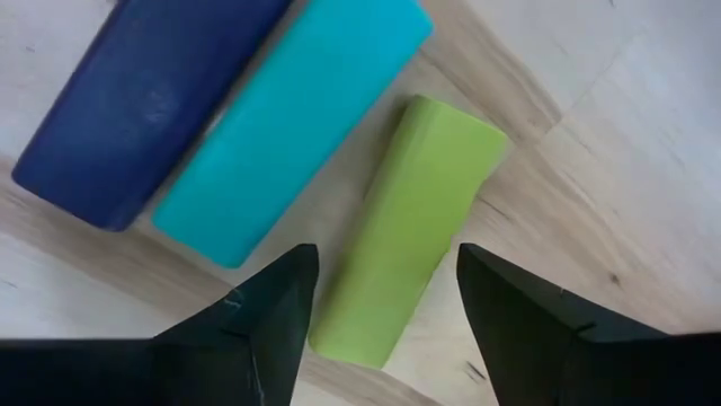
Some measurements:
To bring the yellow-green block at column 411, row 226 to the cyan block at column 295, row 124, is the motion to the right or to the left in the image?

left

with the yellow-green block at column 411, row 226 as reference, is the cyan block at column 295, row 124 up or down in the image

up

